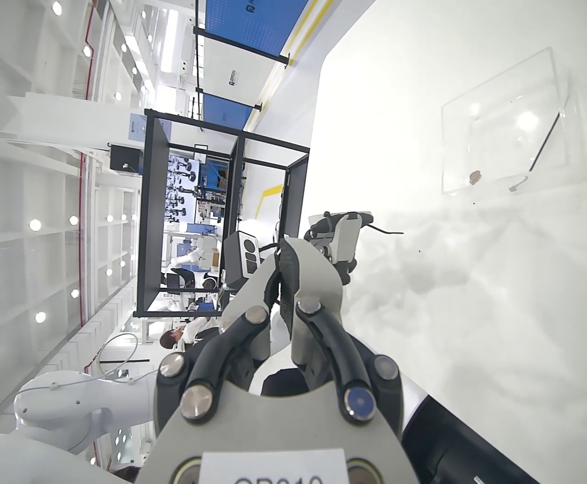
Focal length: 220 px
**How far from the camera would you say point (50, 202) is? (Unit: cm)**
304.8 cm

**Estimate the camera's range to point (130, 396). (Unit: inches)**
16.1 in

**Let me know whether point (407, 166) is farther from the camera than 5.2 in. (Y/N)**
Y

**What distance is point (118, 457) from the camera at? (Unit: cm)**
399.4 cm

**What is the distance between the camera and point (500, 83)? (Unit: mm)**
189 mm

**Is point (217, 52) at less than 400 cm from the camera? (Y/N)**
Y

